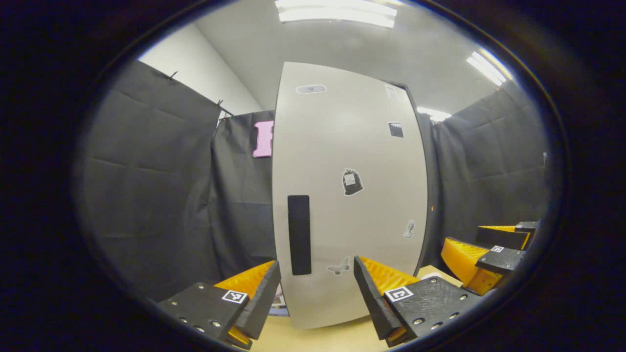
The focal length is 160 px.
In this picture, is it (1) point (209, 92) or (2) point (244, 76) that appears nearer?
(1) point (209, 92)

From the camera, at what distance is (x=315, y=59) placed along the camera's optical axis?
1562 millimetres

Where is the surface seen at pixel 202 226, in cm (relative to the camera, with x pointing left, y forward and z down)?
(74.0, 82.0, 36.9)

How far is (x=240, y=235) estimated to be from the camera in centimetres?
92.0

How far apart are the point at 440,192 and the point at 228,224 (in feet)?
5.015

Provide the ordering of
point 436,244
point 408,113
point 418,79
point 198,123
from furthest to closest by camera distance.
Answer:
1. point 418,79
2. point 198,123
3. point 436,244
4. point 408,113

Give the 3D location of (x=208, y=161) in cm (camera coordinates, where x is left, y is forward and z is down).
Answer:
(77.1, 97.9, -13.9)

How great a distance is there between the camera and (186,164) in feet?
2.552

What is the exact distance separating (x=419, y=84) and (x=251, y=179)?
2.806m

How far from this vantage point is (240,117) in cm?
115.3

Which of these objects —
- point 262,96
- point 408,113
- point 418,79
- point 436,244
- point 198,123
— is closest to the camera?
point 408,113

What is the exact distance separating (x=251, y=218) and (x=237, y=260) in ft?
1.303

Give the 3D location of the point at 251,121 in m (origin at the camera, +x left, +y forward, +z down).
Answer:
(0.497, 1.135, -0.524)

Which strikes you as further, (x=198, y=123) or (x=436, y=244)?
(x=198, y=123)

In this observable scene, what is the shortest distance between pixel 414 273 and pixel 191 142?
137.4cm

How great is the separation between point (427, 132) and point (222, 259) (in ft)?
6.550

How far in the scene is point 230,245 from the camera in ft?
2.954

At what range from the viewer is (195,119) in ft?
2.750

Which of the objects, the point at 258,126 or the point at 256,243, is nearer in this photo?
the point at 256,243

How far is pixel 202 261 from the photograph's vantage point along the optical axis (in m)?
0.721

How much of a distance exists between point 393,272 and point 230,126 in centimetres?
139.0

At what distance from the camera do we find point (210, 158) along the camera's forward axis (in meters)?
0.996

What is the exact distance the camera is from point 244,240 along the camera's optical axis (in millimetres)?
917
